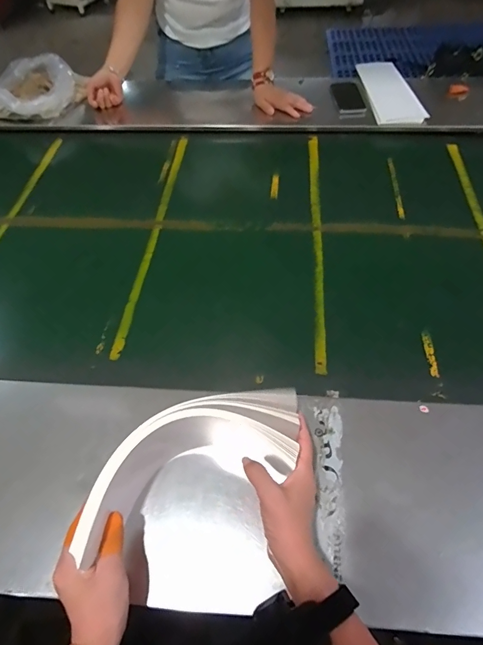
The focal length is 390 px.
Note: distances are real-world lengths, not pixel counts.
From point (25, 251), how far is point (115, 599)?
2.166 feet

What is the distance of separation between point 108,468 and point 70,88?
1.157m

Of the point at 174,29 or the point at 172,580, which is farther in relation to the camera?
the point at 174,29

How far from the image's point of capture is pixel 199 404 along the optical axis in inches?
17.93

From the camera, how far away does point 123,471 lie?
42.7 centimetres

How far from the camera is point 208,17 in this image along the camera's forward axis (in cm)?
113.9

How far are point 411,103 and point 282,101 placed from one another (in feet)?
1.128

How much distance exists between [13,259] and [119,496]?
1.858 feet

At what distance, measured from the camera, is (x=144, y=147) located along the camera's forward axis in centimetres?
108.1

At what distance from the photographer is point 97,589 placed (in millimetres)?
383

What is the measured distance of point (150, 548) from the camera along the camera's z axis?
483mm

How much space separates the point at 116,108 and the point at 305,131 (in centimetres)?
56.8

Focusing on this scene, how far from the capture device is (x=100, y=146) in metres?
1.079

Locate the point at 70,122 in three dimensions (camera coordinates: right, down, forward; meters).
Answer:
(-0.504, -0.590, 1.147)

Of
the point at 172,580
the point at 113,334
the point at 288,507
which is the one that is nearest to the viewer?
the point at 288,507

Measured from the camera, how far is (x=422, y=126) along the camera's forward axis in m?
1.005

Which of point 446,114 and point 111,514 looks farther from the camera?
point 446,114

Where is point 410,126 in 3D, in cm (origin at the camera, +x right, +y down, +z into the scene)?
(43.8, -50.8, 100.8)

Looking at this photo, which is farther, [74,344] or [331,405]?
[74,344]

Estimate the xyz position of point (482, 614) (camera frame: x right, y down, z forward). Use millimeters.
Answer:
(264, 319, 426)

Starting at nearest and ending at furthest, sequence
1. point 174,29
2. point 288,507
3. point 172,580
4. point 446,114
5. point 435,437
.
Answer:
point 288,507 < point 172,580 < point 435,437 < point 446,114 < point 174,29

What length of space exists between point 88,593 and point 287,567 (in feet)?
0.643

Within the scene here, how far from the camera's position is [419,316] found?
2.840 feet
